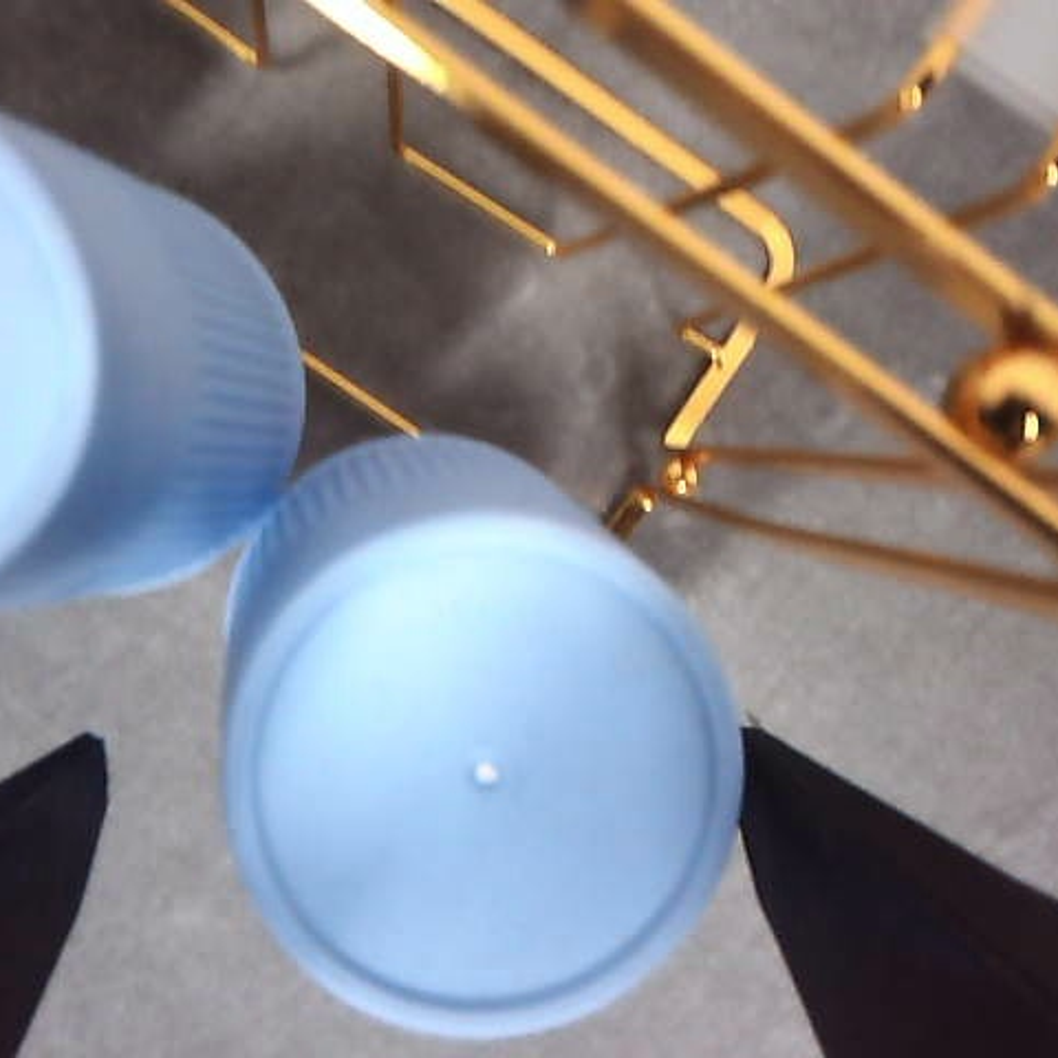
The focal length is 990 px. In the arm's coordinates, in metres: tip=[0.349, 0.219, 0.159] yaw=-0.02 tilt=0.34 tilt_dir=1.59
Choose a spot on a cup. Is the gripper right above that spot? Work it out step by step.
Cup: pixel (483, 743)
Where the gripper would land: (428, 764)
Gap right in the picture ≈ 0.006 m
Gap up in the picture ≈ 0.008 m
Picture right, in the arm's axes = (cos(yaw), sin(yaw)) = (cos(-0.02), sin(-0.02)) = (1.000, -0.020)
Picture up, in the arm's axes = (-sin(yaw), cos(yaw)) = (0.020, 1.000)
Move = gap right × picture right + gap up × picture up = 0.006 × (1.000, -0.020) + 0.008 × (0.020, 1.000) = (0.006, 0.008) m
New position = tip + move = (0.349, 0.219) + (0.006, 0.008) = (0.355, 0.227) m
Distance to move = √(0.006² + 0.008²) = 0.010 m
Lined up (within 0.02 m)? 0.010 < 0.02, so yes
